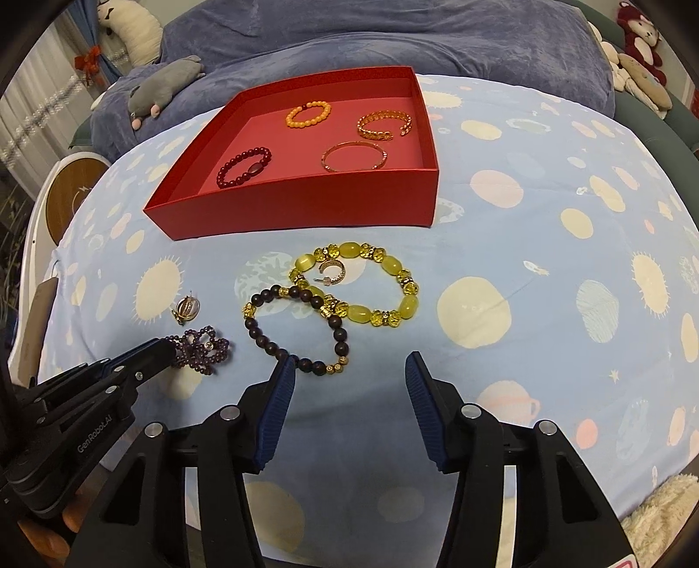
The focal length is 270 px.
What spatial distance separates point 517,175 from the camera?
0.196 meters

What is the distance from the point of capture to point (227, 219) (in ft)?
0.627

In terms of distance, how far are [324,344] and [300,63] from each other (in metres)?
0.912

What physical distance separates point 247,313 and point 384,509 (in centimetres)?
14.5

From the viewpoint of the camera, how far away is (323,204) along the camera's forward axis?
0.171 m

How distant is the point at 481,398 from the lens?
12.6 centimetres

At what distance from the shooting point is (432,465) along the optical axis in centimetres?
11.5

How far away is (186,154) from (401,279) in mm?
255

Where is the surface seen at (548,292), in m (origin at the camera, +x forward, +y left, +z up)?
(0.145, -0.131, 0.001)

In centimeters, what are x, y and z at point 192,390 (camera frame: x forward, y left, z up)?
(15.3, 10.8, -6.6)

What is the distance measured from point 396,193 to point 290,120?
0.226 m

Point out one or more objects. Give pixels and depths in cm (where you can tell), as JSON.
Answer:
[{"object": "red box", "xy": [306, 209], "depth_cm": 17.7}, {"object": "purple bead necklace", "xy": [203, 345]}, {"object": "gold hoop earring", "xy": [331, 271]}, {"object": "dark brown bead bracelet", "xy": [296, 331]}, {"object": "yellow bead bracelet", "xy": [363, 285]}, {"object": "ring", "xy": [188, 308]}]

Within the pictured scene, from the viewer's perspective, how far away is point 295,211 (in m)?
0.180

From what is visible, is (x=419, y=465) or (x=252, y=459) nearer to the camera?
(x=252, y=459)

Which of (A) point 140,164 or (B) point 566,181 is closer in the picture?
(B) point 566,181

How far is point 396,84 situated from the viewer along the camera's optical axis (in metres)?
0.267

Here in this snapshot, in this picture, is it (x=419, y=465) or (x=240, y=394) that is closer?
(x=419, y=465)

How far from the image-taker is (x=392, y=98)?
28.4 cm
